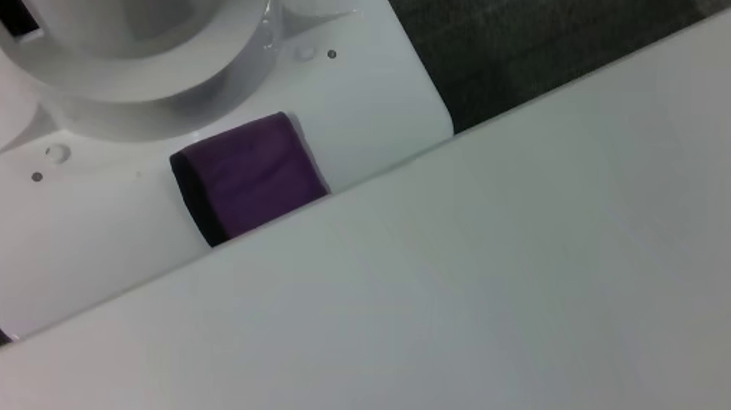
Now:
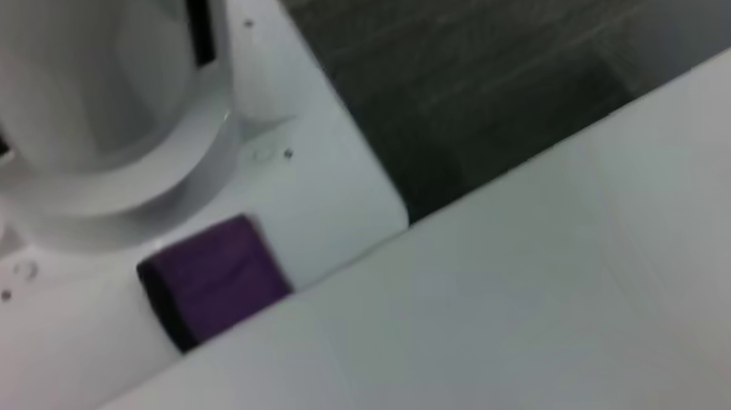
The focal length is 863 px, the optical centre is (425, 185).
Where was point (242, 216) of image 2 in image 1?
[280, 115]
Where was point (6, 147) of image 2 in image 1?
[35, 26]
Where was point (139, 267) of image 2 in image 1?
[172, 159]
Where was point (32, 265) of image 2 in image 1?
[64, 148]
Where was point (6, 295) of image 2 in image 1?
[37, 176]
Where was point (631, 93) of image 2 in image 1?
[702, 12]
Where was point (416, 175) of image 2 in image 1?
[464, 87]
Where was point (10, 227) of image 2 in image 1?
[42, 108]
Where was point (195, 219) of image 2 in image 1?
[231, 115]
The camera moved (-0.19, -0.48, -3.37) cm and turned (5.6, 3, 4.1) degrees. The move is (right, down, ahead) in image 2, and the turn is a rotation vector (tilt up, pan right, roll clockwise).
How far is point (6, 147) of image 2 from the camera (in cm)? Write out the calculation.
Match in image 1: (35, 26)
Lens distortion: small
With the camera's turn undone = (35, 26) rotated by (-5.6, -3, -4.1) degrees = (-23, 139)
Shift in x = -23 - 6 = -29 px
Pixels from centre = -23 - 425 = -448 px
Depth = (focal length * move right - pixels from centre * move ahead) / shift = (863 * (-0.19) - (-448) * (-3.37)) / (-29) = (-163.97 - 1509.76) / (-29) = -1673.73 / (-29) = 57.7 cm
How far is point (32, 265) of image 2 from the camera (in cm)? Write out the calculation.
Match in image 1: (64, 148)
Lens distortion: small
With the camera's turn undone = (64, 148) rotated by (-5.6, -3, -4.1) degrees = (10, 261)
Shift in x = 10 - 32 = -22 px
Pixels from centre = 10 - 425 = -415 px
Depth = (focal length * move right - pixels from centre * move ahead) / shift = (863 * (-0.19) - (-415) * (-3.37)) / (-22) = (-163.97 - 1398.55) / (-22) = -1562.52 / (-22) = 71.0 cm
